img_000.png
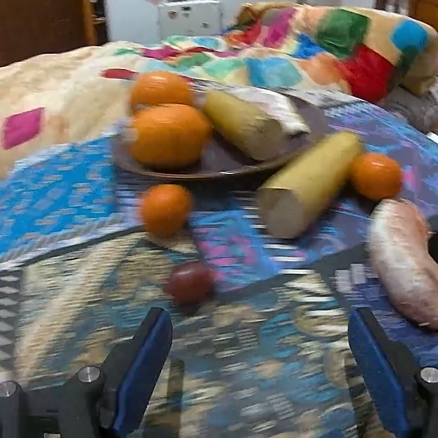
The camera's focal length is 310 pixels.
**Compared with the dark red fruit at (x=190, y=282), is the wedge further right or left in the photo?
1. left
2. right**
2

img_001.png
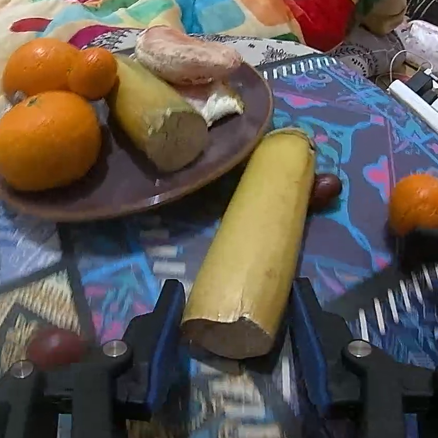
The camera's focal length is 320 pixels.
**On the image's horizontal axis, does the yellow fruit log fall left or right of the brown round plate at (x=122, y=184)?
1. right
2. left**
1

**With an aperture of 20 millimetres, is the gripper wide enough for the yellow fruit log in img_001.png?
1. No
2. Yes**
1

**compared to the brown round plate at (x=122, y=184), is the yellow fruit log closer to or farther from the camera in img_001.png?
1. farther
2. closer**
2

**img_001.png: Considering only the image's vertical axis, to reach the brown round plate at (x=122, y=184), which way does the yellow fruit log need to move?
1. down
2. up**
2

